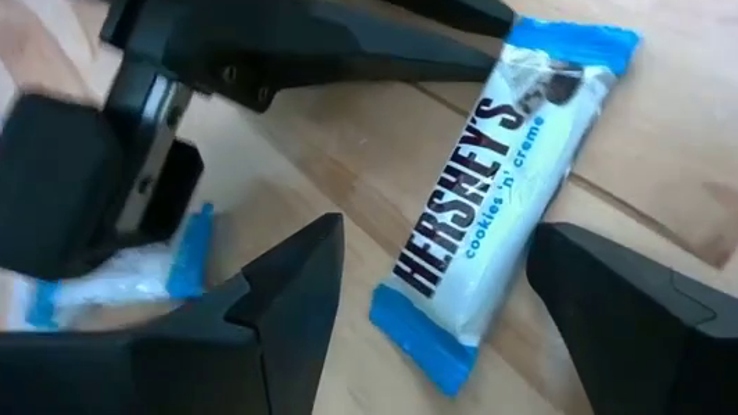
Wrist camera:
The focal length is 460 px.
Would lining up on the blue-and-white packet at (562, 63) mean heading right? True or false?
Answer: True.
